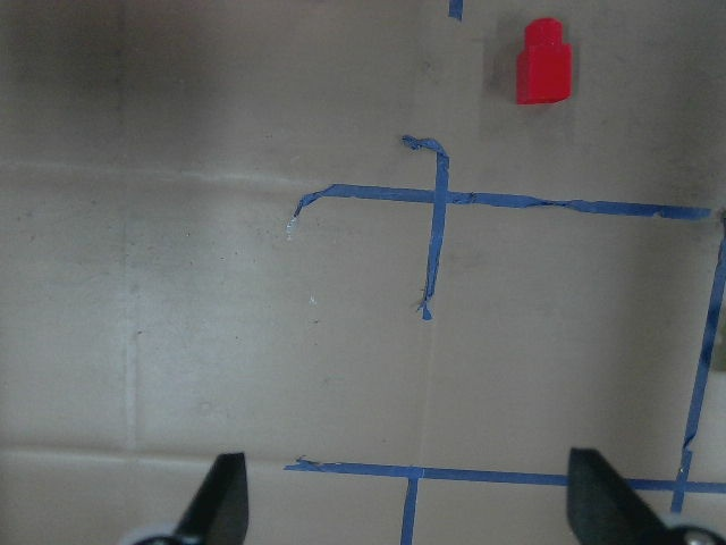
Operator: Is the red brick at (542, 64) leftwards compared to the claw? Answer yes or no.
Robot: No
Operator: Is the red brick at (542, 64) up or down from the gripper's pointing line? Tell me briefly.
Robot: It's up in the gripper's frame.
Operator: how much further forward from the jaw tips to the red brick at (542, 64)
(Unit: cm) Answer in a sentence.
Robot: The red brick at (542, 64) lies ahead of the gripper tips, along the gripper axis, by 24.2 cm.
